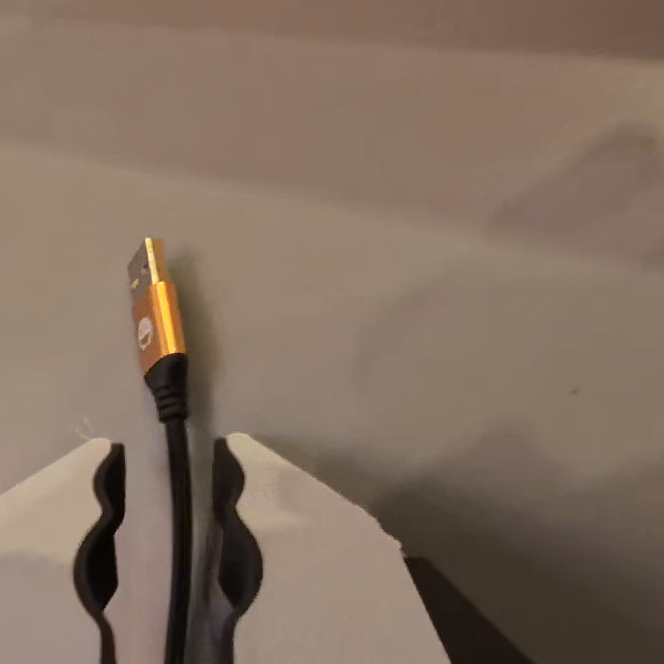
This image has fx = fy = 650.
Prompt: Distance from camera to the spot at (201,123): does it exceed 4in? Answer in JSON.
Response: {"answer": true}

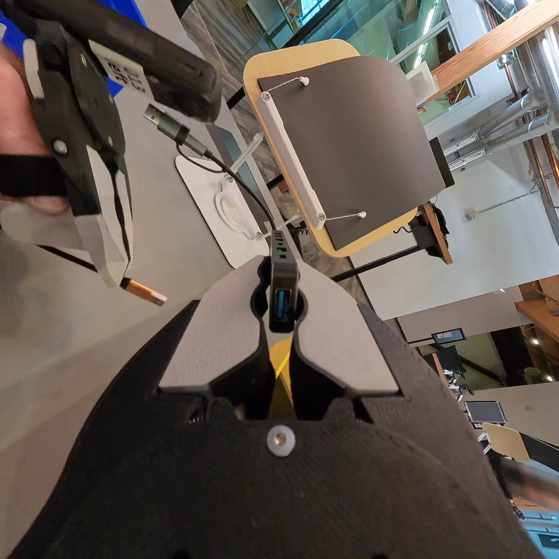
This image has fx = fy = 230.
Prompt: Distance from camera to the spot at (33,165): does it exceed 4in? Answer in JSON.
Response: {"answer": true}

